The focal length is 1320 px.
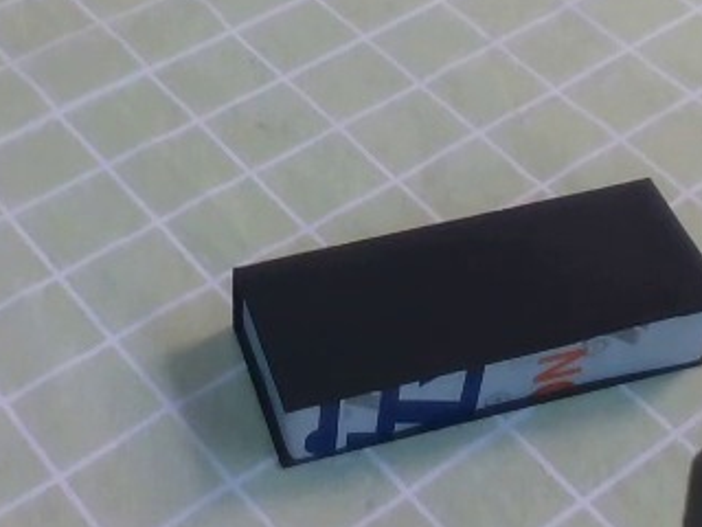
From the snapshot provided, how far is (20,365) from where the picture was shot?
0.502 meters

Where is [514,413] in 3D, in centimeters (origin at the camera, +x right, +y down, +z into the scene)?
(6.0, 5.6, 49.4)

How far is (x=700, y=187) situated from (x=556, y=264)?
120 mm

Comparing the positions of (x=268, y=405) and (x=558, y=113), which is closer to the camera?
(x=268, y=405)

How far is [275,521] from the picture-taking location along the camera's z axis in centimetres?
46.4

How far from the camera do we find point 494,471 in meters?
0.479

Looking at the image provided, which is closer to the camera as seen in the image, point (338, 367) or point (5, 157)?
point (338, 367)

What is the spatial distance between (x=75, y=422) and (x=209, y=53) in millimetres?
209

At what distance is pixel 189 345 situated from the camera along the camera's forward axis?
51.2 cm

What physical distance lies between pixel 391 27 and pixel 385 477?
24.8 centimetres

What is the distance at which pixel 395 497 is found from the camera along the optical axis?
1.546ft

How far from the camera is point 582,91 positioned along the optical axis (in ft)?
2.002

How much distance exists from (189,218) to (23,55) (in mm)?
129

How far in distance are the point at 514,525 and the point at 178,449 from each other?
123 mm

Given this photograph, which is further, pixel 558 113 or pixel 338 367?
pixel 558 113

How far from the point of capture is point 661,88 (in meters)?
0.613

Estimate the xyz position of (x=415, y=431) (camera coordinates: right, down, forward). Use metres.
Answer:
(0.023, 0.061, 0.481)

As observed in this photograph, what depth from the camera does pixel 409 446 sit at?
483 mm

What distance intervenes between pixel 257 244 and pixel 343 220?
38 mm

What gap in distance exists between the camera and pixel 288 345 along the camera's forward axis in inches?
18.02

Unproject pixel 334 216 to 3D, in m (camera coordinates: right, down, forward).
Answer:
(-0.007, -0.020, 0.558)
